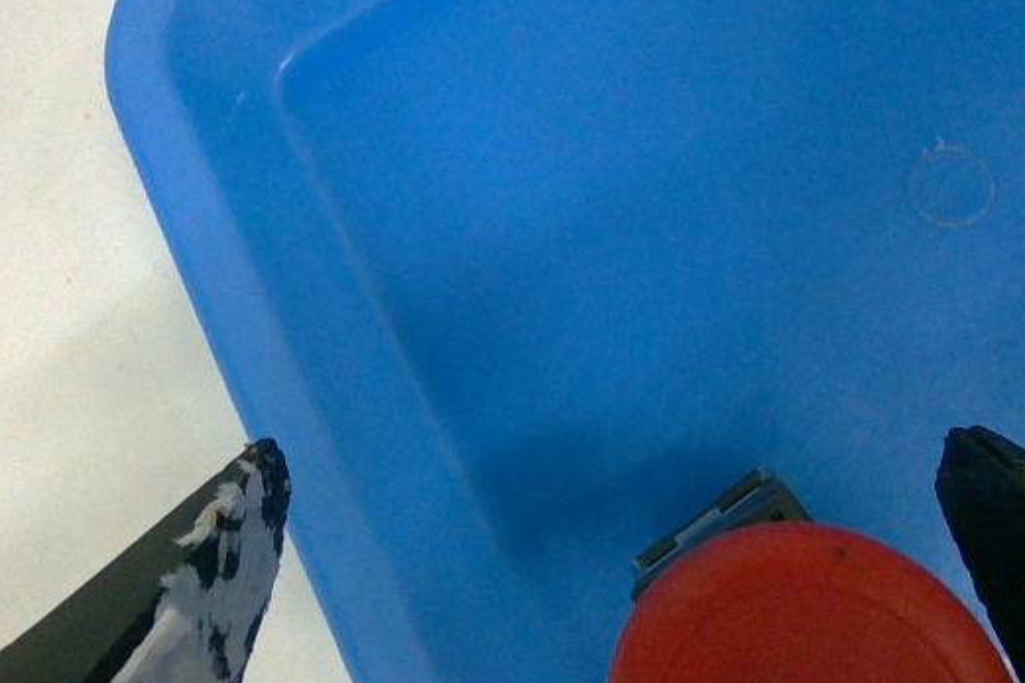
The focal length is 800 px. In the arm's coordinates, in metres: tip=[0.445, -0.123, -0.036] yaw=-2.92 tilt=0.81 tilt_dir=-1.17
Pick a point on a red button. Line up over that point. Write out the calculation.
Red button: pixel (801, 634)
Spot straight below the gripper: (649, 474)
Offset right in the image ~ 0.018 m
Offset up in the image ~ -0.015 m
Image right, in the arm's axes = (cos(yaw), sin(yaw)) = (cos(-2.92), sin(-2.92)) = (-0.976, -0.220)
Image up, in the arm's axes = (-sin(yaw), cos(yaw)) = (0.220, -0.976)
Move = offset right * image right + offset up * image up = 0.018 * (-0.976, -0.220) + (-0.015) * (0.220, -0.976) = (-0.021, 0.011) m
New position = tip + move = (0.445, -0.123) + (-0.021, 0.011) = (0.424, -0.112) m
Distance to move = sqrt((-0.021)**2 + 0.011**2) = 0.024 m
Lined up to begin with (within 0.02 m)? 0.024 >= 0.02, so no
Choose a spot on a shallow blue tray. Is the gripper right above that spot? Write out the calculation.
Shallow blue tray: pixel (494, 146)
Spot straight below the gripper: (649, 474)
Offset right in the image ~ -0.029 m
Offset up in the image ~ 0.068 m
Image right, in the arm's axes = (cos(yaw), sin(yaw)) = (cos(-2.92), sin(-2.92)) = (-0.976, -0.220)
Image up, in the arm's axes = (-sin(yaw), cos(yaw)) = (0.220, -0.976)
Move = offset right * image right + offset up * image up = -0.029 * (-0.976, -0.220) + 0.068 * (0.220, -0.976) = (0.043, -0.060) m
New position = tip + move = (0.445, -0.123) + (0.043, -0.060) = (0.488, -0.183) m
Distance to move = sqrt(0.043**2 + (-0.060)**2) = 0.074 m
Lined up (within 0.02 m)? 0.074 >= 0.02, so no
